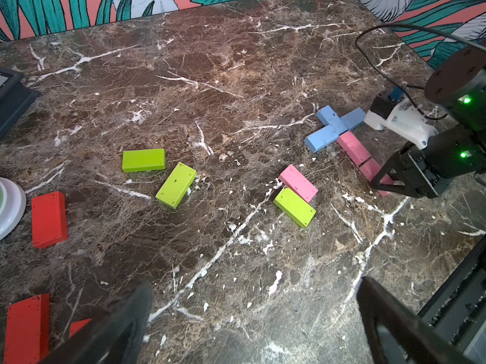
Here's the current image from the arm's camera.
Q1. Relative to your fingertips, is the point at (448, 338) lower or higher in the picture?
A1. Lower

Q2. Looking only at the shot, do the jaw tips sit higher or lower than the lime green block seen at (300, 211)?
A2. Lower

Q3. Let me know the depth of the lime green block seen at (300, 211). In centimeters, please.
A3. 32.4cm

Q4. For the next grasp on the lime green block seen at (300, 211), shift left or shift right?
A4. Right

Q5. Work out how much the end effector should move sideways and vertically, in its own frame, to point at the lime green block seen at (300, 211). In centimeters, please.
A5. Right: 7.1cm, then down: 11.3cm

